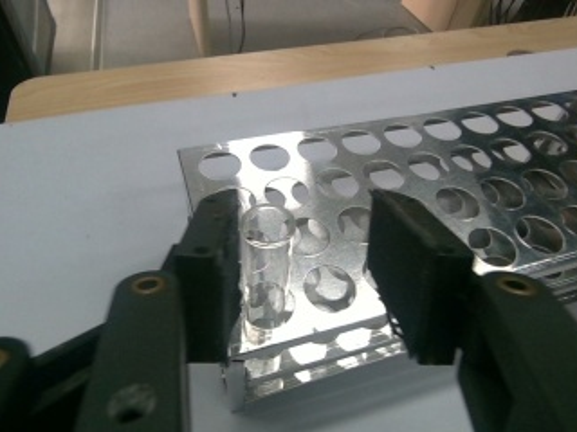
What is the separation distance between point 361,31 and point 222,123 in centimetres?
184.1

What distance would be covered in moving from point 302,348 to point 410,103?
26.6cm

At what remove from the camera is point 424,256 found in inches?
3.14

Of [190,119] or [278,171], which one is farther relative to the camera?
[190,119]

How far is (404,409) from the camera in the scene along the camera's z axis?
18.6 centimetres

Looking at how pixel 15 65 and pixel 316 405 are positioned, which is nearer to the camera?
pixel 316 405

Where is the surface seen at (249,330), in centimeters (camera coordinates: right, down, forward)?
(-1.3, 3.8, 12.9)

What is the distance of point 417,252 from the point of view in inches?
3.26

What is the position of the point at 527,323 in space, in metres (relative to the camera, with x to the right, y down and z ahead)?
(0.038, 0.017, 0.064)

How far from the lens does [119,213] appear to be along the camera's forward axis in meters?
0.247

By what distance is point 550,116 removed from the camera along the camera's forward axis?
22.6 centimetres

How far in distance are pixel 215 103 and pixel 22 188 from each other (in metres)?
0.160

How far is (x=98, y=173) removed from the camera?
0.268m

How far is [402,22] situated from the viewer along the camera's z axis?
2.011m

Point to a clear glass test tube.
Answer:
(265, 270)

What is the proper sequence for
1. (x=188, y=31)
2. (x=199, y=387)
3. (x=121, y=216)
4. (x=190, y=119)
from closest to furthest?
(x=199, y=387), (x=121, y=216), (x=190, y=119), (x=188, y=31)

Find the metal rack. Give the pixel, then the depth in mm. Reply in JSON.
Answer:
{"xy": [458, 180], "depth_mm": 181}

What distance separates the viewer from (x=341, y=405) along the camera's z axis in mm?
185

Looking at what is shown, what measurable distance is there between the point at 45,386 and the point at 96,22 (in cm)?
224.5
